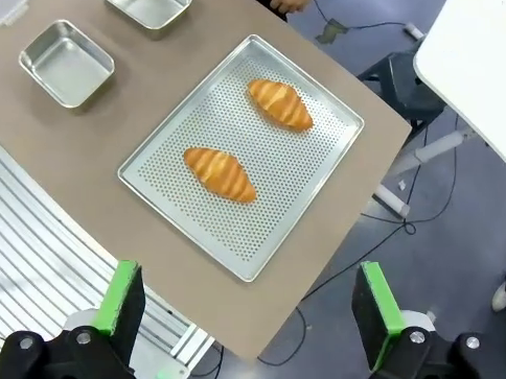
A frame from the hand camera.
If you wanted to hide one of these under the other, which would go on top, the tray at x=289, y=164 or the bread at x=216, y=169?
the tray
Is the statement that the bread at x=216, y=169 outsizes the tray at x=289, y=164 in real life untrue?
yes
